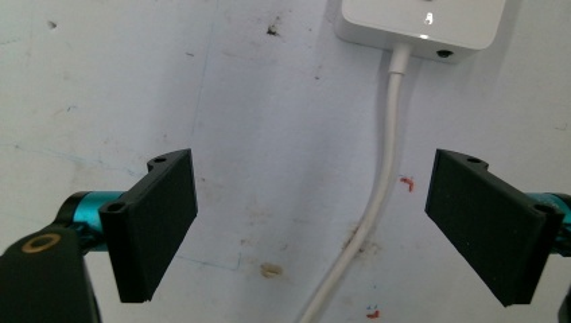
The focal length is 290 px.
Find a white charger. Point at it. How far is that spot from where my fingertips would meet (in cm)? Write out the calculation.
Where the fingertips would meet: pixel (310, 180), depth ≈ 11.4 cm
White charger: pixel (449, 27), depth ≈ 16.0 cm
Ahead = object depth - fingertip depth = 16.0 - 11.4 = 4.6 cm
Right of the fingertips ≈ 8.0 cm
Down from the fingertips ≈ -8.1 cm
Distance = √(ahead² + right² + down²) = √(4.6² + 8.0² + (-8.1)²) = 12.3 cm
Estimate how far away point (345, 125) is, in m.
0.197
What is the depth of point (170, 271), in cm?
21.7
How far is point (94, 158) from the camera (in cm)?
21.2
